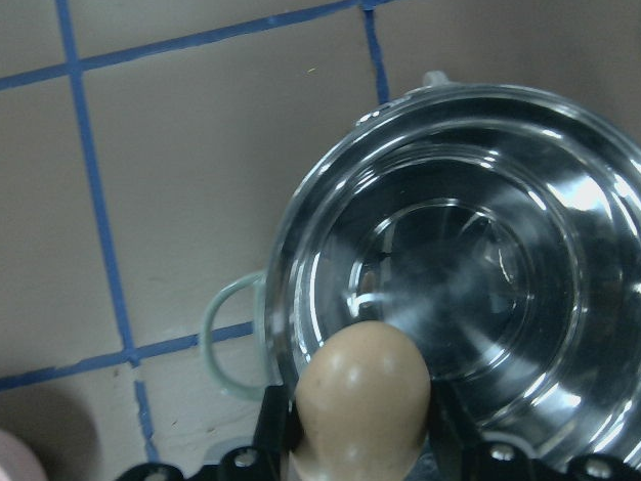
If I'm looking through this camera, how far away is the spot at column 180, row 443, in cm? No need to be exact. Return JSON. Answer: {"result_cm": 38}
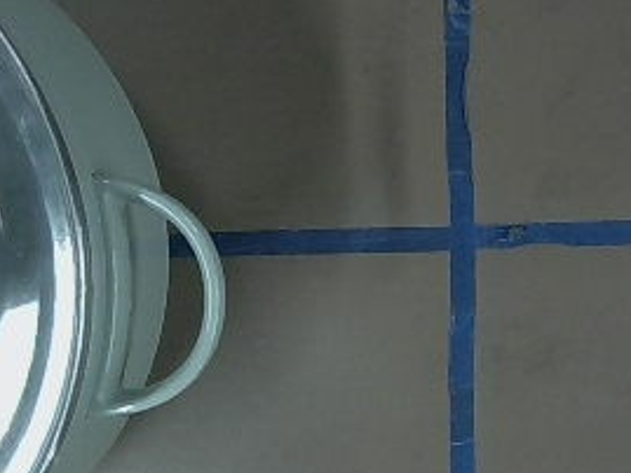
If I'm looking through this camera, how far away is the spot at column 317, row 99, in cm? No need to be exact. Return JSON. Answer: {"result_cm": 43}
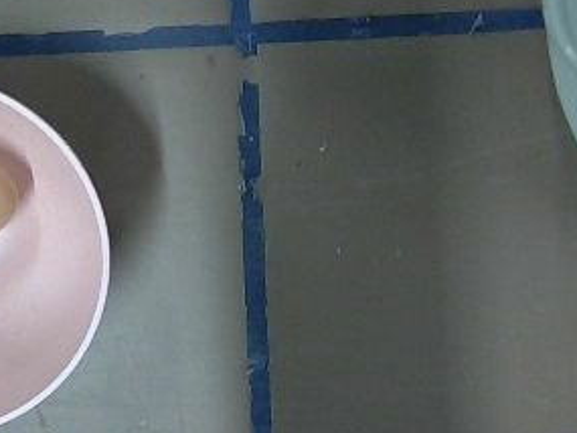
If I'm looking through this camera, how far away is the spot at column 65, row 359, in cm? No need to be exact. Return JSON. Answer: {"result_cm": 37}
